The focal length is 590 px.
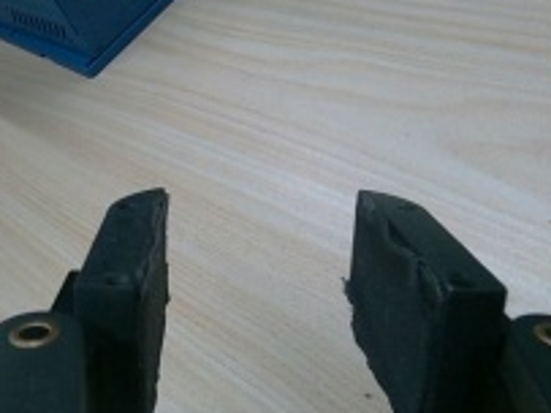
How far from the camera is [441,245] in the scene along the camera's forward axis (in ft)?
0.27

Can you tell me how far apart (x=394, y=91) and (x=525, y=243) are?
78mm

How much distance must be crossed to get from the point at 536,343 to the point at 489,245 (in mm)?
117

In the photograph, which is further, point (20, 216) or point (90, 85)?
point (90, 85)

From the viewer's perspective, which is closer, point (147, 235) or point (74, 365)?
point (74, 365)

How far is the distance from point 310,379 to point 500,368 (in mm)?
105

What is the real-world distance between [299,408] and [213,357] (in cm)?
3.2

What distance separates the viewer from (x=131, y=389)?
7.5 cm

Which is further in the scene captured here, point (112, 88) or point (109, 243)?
point (112, 88)

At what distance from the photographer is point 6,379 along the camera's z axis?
0.06m

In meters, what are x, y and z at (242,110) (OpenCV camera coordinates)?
(-0.014, -0.040, 0.247)

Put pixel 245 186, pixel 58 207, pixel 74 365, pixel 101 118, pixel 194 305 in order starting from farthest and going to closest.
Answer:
pixel 101 118 → pixel 58 207 → pixel 245 186 → pixel 194 305 → pixel 74 365

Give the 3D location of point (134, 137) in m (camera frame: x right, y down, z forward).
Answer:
(-0.063, -0.031, 0.256)

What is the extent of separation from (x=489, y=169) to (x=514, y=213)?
0.02 metres

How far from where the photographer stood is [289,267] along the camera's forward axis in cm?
19.6

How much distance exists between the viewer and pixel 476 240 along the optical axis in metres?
0.18

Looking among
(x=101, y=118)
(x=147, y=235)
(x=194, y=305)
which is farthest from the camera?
(x=101, y=118)

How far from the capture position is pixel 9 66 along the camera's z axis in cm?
32.2

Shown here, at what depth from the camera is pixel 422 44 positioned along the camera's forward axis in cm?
24.0

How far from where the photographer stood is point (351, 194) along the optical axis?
0.21m

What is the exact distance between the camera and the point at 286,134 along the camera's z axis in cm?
23.2

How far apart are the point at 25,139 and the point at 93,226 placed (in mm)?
79

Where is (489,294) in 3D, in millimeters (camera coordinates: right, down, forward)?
(25, 10, 72)
